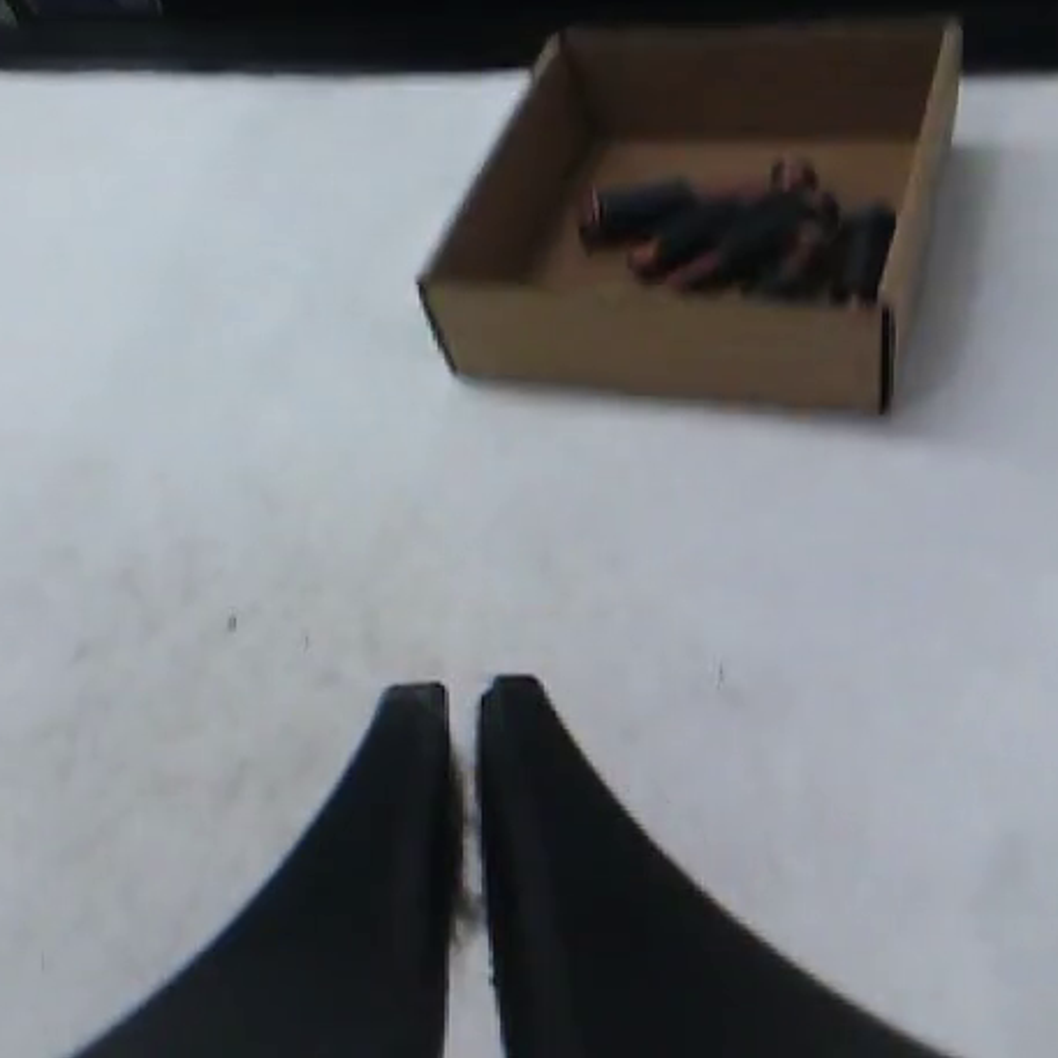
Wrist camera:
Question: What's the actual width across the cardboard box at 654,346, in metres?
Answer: Maybe 0.154 metres.

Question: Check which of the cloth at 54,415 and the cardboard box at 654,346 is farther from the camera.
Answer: My answer is the cloth.

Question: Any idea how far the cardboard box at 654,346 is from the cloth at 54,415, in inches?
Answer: Around 9.7 inches.

